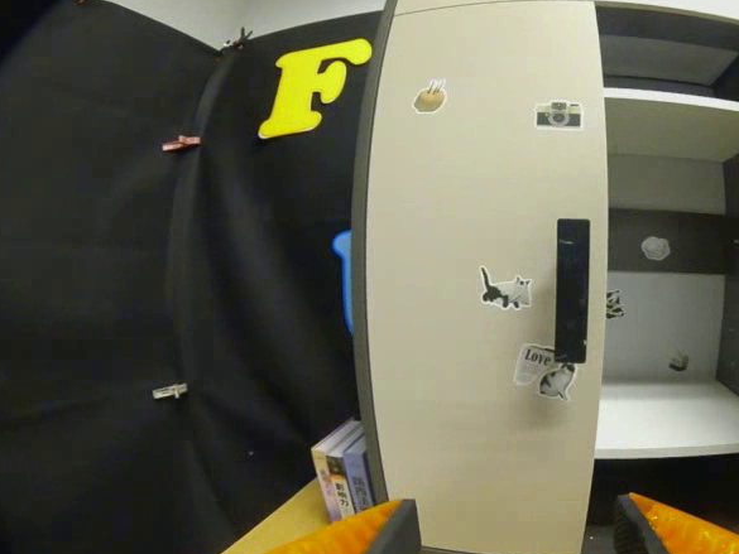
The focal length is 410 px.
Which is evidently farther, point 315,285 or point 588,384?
point 315,285

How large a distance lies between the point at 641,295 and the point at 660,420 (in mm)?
265

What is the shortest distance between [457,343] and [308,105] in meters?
0.824

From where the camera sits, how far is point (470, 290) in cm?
40.0

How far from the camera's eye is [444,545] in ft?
1.455

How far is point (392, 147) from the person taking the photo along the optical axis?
43.8 cm

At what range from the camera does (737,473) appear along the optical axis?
1.102ft

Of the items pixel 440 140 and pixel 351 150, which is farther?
pixel 351 150

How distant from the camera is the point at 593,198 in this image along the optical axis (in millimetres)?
342

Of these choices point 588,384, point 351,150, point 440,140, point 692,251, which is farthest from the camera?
point 351,150

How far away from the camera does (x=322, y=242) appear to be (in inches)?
36.66

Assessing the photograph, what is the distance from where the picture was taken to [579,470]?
352mm

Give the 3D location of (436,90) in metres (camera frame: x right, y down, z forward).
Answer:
(0.058, -0.243, 0.416)

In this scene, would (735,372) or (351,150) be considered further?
(351,150)

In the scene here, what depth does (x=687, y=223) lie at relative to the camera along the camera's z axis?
51.9 centimetres

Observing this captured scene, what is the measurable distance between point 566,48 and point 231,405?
44.97 inches

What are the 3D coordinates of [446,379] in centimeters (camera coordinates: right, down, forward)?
(8.0, 12.6, 41.8)

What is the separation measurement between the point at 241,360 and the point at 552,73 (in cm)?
99.3

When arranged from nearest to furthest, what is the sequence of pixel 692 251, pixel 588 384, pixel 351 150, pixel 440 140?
pixel 588 384 < pixel 440 140 < pixel 692 251 < pixel 351 150

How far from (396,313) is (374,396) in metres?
0.120

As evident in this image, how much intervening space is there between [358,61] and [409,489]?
103.6 cm

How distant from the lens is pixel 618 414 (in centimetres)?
45.2

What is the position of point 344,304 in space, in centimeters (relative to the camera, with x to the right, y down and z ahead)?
(-5.9, 7.0, 91.9)
